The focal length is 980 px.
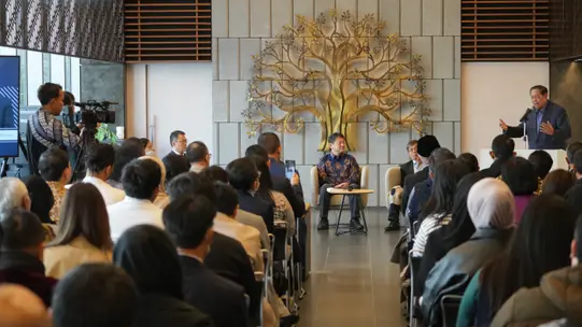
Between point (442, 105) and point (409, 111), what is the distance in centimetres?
51

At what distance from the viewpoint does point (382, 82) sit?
1465 centimetres

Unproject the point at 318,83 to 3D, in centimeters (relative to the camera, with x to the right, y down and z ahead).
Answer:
(42, -120, 1473)

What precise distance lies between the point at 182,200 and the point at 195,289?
0.37 meters

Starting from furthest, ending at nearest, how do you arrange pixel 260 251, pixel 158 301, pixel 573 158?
pixel 573 158 > pixel 260 251 > pixel 158 301

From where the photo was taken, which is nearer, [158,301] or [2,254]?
[158,301]

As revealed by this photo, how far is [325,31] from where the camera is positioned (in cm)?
1474

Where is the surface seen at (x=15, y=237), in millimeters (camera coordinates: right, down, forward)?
(-983, 263, 3503)

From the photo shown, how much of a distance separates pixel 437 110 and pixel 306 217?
6257mm

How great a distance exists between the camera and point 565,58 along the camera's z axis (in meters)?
14.0

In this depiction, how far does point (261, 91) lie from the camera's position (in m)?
14.8

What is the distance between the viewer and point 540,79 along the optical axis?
49.1ft

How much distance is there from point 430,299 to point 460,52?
10626 mm

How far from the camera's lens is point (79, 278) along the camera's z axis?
2263 millimetres

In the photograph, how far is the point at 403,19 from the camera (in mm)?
14751

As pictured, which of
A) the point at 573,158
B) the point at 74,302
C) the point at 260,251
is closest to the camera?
the point at 74,302

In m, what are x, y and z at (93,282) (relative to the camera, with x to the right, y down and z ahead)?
(-0.46, 0.27, 2.25)

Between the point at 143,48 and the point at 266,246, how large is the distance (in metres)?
10.0

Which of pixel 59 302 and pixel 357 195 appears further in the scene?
pixel 357 195

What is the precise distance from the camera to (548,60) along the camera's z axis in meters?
14.9

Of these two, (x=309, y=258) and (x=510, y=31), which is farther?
(x=510, y=31)

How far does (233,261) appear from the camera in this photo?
4.42 metres

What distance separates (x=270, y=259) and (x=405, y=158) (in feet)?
29.5
